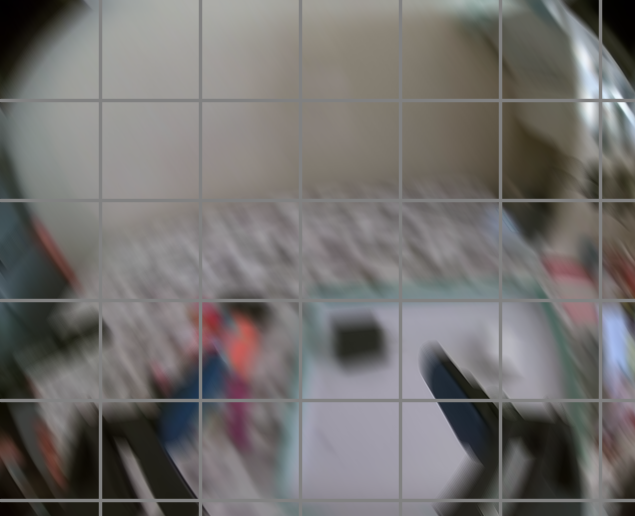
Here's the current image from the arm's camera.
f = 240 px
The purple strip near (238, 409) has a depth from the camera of 0.223 m.
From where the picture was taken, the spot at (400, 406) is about 0.201 m away.
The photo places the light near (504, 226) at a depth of 0.303 m.
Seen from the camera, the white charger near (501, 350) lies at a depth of 0.184 m.
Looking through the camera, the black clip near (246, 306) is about 0.302 m away.
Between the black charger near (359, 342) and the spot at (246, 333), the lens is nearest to the black charger near (359, 342).
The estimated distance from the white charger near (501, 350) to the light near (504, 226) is 0.226 m.
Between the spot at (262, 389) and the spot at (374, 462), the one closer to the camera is the spot at (374, 462).
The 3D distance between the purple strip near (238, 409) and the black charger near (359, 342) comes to 0.147 m.
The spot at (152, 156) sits 0.511 m from the camera.
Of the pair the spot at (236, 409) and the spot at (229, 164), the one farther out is the spot at (229, 164).
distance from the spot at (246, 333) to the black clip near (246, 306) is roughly 0.038 m
